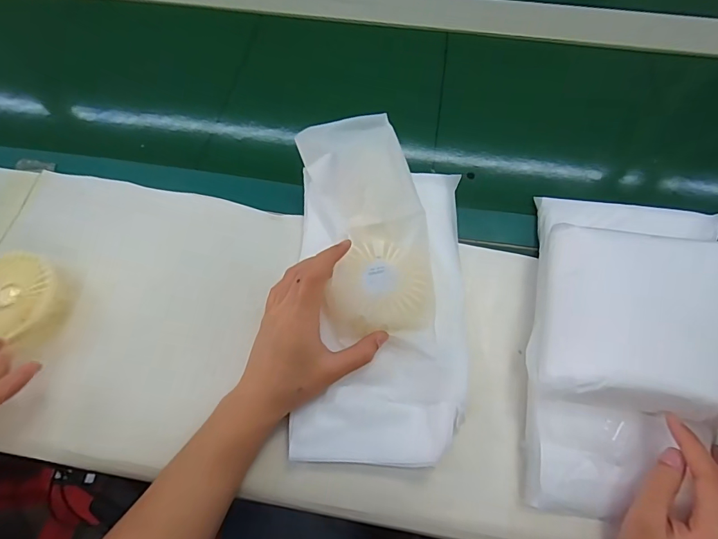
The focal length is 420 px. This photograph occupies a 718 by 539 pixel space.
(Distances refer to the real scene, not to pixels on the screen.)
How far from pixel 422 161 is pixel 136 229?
1.073 ft

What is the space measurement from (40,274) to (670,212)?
59.5 centimetres

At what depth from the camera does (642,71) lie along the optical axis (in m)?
0.957

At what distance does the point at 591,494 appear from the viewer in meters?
0.323

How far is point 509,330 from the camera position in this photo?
1.297 feet

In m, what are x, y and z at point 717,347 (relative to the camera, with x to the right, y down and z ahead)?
(0.270, 0.059, 0.313)

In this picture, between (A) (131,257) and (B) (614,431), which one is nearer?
(B) (614,431)

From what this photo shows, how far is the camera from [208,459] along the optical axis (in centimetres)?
31.2

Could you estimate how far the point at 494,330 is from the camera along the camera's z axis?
399mm

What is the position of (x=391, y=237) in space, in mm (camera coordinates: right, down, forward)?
(29, -29, 377)

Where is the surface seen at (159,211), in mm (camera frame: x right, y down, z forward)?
(-221, -65, 466)

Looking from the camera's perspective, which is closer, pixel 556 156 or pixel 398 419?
pixel 398 419

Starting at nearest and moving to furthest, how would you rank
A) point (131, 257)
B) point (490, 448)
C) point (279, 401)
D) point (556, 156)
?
point (279, 401) → point (490, 448) → point (131, 257) → point (556, 156)

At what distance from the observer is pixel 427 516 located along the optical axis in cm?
35.3

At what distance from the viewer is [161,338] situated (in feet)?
1.581

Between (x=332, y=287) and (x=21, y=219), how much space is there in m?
0.366

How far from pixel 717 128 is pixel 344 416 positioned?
1026 millimetres

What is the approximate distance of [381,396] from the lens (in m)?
0.349

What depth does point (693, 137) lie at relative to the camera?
3.039 ft

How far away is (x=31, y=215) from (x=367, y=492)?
0.451 m

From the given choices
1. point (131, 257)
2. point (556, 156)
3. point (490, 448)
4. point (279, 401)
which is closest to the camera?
point (279, 401)

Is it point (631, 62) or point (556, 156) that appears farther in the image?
point (556, 156)

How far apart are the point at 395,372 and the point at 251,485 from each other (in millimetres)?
148
